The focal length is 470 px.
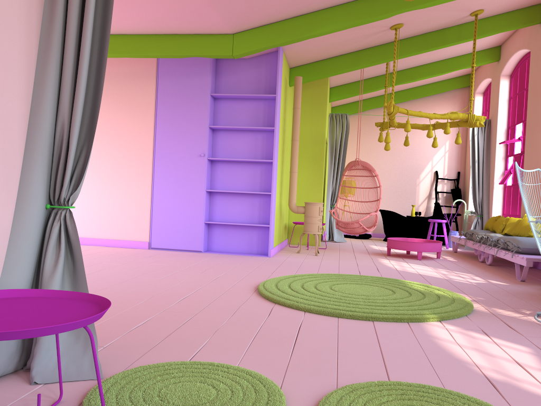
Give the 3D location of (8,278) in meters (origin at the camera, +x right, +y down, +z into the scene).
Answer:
(-1.18, 0.31, 2.11)

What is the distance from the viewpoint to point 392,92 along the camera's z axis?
7.00 m

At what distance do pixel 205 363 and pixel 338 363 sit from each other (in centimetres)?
70

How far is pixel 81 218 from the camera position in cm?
720

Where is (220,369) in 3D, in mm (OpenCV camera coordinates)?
(-236, 760, 2215)

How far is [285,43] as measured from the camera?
5.96 metres

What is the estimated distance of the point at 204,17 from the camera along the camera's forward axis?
548 cm

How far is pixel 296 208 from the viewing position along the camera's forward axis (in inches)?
294

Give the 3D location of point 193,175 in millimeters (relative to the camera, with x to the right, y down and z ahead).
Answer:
(-1141, -481, 6910)

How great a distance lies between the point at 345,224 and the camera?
8.00 m

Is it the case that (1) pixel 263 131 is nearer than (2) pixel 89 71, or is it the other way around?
(2) pixel 89 71

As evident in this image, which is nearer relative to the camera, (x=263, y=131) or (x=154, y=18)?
(x=154, y=18)

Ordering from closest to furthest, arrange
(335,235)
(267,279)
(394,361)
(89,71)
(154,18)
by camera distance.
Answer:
(89,71) → (394,361) → (267,279) → (154,18) → (335,235)

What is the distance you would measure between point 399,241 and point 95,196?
481cm

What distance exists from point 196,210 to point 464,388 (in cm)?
517

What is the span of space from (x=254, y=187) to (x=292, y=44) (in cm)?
216

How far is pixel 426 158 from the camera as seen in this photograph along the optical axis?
11688 millimetres

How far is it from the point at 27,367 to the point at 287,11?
4893 millimetres

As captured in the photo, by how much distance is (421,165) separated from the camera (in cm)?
1171

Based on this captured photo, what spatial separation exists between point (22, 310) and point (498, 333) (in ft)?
9.72

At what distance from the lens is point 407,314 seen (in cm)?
345

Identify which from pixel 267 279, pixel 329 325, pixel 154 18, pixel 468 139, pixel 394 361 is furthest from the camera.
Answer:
pixel 468 139

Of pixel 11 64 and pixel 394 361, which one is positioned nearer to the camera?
pixel 11 64
